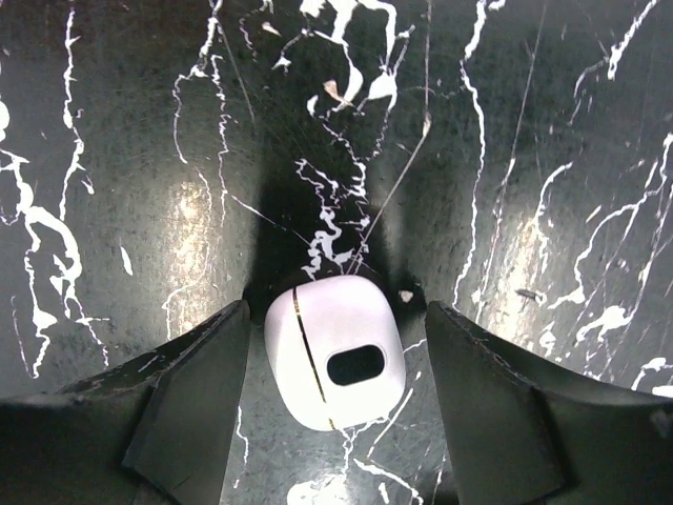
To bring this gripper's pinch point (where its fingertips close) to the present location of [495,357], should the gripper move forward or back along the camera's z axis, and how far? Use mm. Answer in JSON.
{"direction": "back", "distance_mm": 57}

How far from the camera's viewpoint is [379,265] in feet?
0.498

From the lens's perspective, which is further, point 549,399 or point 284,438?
point 284,438

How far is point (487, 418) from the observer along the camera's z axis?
8.7 cm

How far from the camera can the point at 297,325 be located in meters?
0.137

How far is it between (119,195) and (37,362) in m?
0.074

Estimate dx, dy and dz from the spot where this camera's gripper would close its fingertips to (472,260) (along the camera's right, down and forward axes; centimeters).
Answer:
(5.1, -1.8, 0.4)

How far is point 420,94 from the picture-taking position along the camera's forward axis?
0.138 metres

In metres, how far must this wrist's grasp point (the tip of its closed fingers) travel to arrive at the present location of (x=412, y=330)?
0.032

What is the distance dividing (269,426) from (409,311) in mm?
73

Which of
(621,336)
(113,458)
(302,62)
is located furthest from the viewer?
(621,336)

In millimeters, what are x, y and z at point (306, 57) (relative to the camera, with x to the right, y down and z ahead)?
(-11, -65, 134)

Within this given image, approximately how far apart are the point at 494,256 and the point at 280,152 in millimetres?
86

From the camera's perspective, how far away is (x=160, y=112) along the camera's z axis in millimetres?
136

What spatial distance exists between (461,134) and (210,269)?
0.330 feet

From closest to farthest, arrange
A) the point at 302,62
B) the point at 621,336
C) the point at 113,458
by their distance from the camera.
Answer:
the point at 113,458 < the point at 302,62 < the point at 621,336

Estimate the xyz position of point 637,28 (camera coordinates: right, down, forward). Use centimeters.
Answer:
(9.9, -7.6, 13.6)

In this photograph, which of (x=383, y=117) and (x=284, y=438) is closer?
(x=383, y=117)

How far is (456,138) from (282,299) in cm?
8.2

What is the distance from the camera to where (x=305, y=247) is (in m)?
0.149

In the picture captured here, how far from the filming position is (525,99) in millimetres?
140

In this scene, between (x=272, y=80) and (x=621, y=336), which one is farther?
(x=621, y=336)

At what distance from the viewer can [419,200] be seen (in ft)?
0.482

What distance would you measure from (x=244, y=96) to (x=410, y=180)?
2.48 inches

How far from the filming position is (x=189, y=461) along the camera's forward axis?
0.298 feet

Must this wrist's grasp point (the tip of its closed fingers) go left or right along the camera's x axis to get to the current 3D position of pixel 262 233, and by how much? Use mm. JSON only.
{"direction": "left", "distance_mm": 26}

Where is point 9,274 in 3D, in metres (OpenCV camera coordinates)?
(-0.119, 0.006, 0.146)
